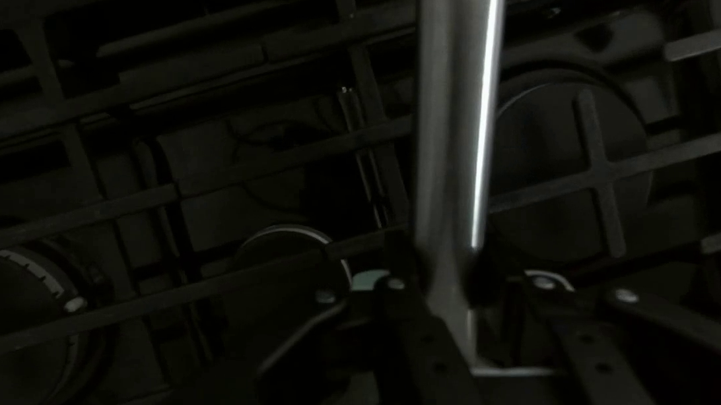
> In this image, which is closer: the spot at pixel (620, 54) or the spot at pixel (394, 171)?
The spot at pixel (394, 171).
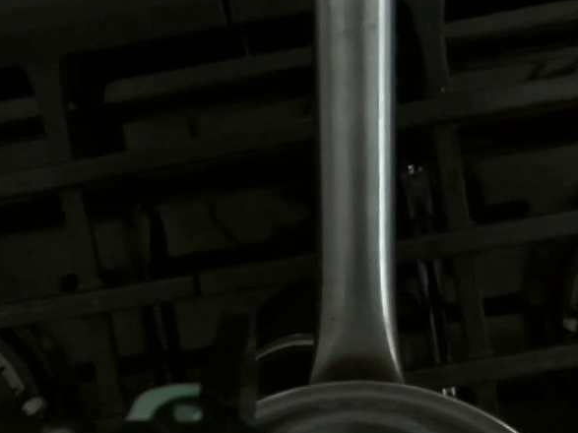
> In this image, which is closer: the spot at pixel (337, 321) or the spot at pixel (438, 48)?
The spot at pixel (337, 321).
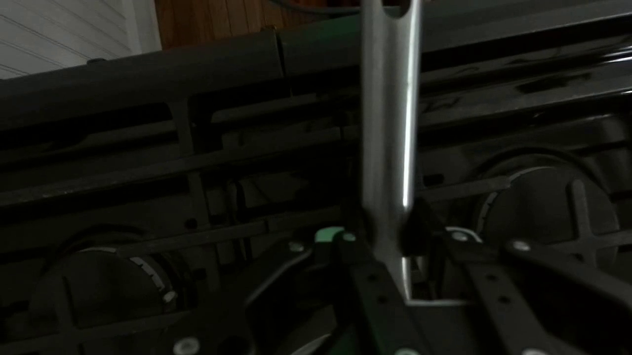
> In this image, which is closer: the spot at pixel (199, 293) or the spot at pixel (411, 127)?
The spot at pixel (411, 127).
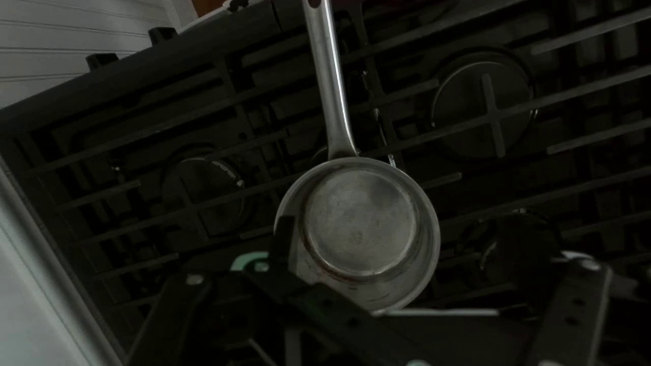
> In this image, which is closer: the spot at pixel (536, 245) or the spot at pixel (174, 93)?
The spot at pixel (536, 245).
